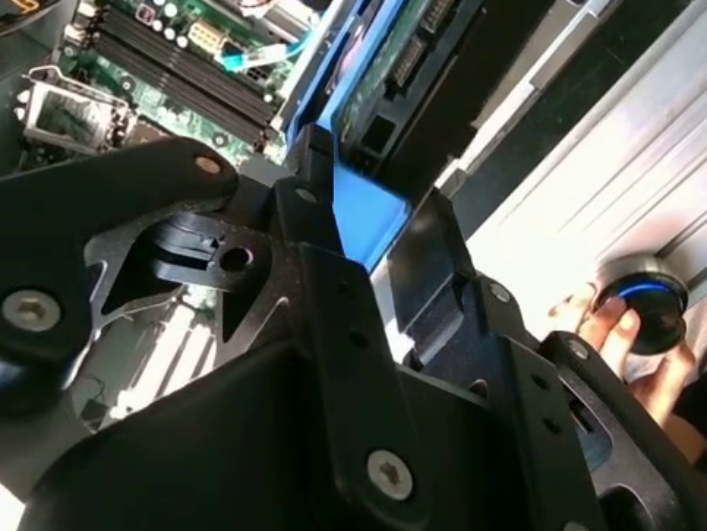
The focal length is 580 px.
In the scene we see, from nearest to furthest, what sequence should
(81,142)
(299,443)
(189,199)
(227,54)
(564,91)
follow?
(299,443) → (189,199) → (564,91) → (227,54) → (81,142)

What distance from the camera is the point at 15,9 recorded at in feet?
1.252

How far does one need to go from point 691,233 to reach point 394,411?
0.450 metres

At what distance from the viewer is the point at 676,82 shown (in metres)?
0.381

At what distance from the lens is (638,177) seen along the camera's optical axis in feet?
1.394

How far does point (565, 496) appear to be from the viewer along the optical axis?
0.254 feet

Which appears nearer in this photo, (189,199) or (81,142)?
(189,199)

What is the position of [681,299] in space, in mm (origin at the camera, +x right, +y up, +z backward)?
(253, -26, -455)

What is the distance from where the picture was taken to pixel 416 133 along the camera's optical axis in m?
0.132

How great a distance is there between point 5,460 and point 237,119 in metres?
0.365

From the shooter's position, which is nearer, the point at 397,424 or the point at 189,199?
the point at 397,424

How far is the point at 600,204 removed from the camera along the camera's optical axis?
44.0 cm

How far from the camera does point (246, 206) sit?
0.111 metres

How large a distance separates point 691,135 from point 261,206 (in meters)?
0.390

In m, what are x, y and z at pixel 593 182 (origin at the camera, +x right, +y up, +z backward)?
(0.177, 0.062, -0.430)

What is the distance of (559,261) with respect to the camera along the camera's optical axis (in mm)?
473

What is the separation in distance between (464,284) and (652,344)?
1.258 ft

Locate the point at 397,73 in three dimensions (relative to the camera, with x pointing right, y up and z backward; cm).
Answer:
(1.0, 4.4, -13.1)

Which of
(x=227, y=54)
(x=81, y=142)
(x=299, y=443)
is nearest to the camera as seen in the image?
(x=299, y=443)

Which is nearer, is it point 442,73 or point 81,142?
point 442,73

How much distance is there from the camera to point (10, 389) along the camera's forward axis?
6.4 cm

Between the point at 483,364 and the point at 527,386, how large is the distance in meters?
0.012

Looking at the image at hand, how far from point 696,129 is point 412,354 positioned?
0.365 meters
